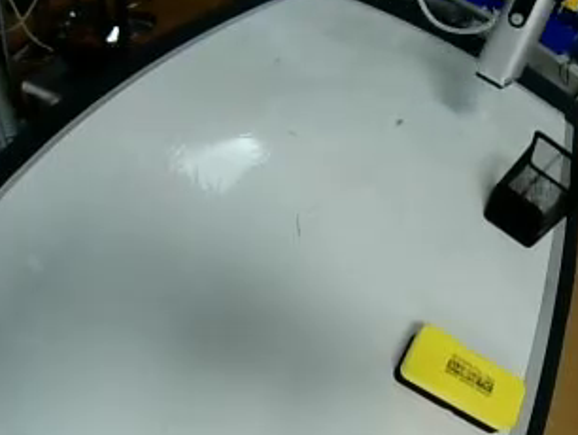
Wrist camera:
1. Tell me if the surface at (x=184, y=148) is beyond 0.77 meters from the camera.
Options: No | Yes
No
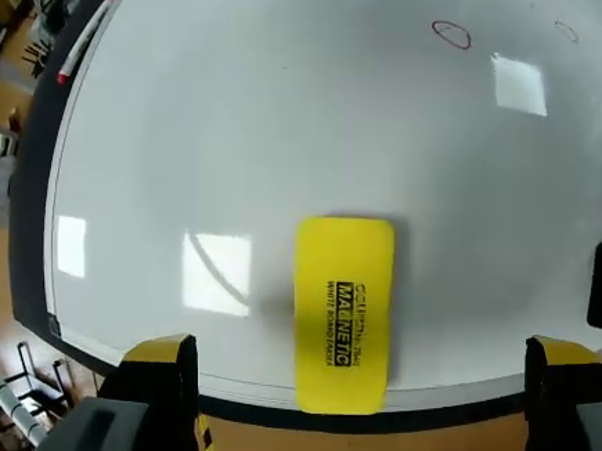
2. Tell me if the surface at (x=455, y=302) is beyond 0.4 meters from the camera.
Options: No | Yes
No
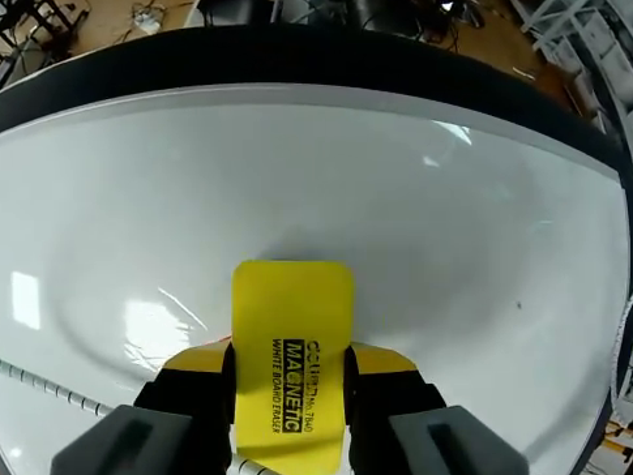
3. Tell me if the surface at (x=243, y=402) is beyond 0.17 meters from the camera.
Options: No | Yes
No
